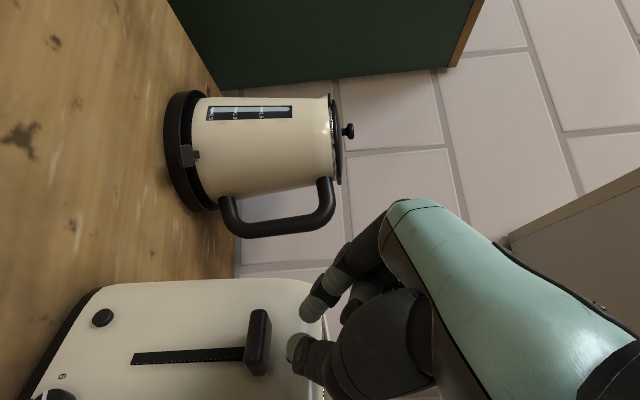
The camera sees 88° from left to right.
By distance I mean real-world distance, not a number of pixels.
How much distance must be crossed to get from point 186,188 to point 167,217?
0.044 m

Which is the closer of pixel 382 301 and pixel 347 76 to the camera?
pixel 382 301

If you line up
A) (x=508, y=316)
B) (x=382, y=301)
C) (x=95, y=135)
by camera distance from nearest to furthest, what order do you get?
1. (x=508, y=316)
2. (x=382, y=301)
3. (x=95, y=135)

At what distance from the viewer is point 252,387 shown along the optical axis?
0.196 meters

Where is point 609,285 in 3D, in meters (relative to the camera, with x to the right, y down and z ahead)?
(0.340, 0.101, 0.388)

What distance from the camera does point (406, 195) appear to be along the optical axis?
26.09 inches

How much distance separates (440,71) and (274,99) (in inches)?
18.62

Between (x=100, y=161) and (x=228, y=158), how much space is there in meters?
0.149

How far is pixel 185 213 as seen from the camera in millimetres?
455

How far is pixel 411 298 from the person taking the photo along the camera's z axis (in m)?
0.096

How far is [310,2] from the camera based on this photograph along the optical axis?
1.853 ft

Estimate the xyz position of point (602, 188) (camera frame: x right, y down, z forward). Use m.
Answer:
(0.331, -0.013, 0.387)

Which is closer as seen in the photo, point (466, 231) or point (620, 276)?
point (466, 231)

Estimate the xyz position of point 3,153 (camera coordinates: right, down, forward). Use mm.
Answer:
(-204, -30, 213)

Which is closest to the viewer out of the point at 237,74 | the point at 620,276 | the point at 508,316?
the point at 508,316

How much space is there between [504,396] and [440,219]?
6.2 centimetres

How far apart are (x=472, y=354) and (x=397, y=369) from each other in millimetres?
28

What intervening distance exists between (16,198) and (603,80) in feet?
3.218

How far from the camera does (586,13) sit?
2.524 feet

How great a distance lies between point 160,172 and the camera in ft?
1.312

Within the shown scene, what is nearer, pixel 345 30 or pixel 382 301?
pixel 382 301

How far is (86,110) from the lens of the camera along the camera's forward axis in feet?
0.945

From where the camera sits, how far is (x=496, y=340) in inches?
2.75
